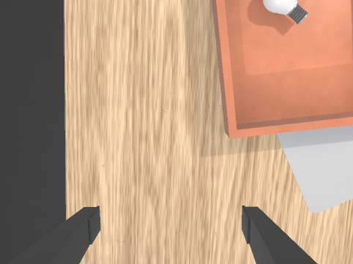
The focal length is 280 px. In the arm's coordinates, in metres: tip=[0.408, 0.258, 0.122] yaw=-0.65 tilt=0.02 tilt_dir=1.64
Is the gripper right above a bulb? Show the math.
Bulb: at (283, 1)
Going straight down, the gripper lands at: (180, 154)
Gap right in the image ≈ 0.094 m
Gap up in the image ≈ 0.147 m
Image right, in the arm's axes = (cos(yaw), sin(yaw)) = (cos(-0.65), sin(-0.65)) = (0.796, -0.605)
Image up, in the arm's axes = (-sin(yaw), cos(yaw)) = (0.605, 0.796)
Move = gap right · image right + gap up · image up = 0.094 · (0.796, -0.605) + 0.147 · (0.605, 0.796) = (0.164, 0.060) m
Target = tip + move = (0.408, 0.258) + (0.164, 0.060) = (0.572, 0.318) m
Length of the move = √(0.164² + 0.060²) = 0.175 m
Lined up (within 0.02 m)? 0.175 ≥ 0.02, so no
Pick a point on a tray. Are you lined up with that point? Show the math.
Tray: at (295, 58)
Going straight down, the gripper lands at: (180, 154)
Gap right in the image ≈ 0.116 m
Gap up in the image ≈ 0.100 m
Image right, in the arm's axes = (cos(yaw), sin(yaw)) = (cos(-0.65), sin(-0.65)) = (0.796, -0.605)
Image up, in the arm's axes = (-sin(yaw), cos(yaw)) = (0.605, 0.796)
Move = gap right · image right + gap up · image up = 0.116 · (0.796, -0.605) + 0.100 · (0.605, 0.796) = (0.153, 0.009) m
Target = tip + move = (0.408, 0.258) + (0.153, 0.009) = (0.561, 0.267) m
Length of the move = √(0.153² + 0.009²) = 0.153 m
Lined up (within 0.02 m)? 0.153 ≥ 0.02, so no
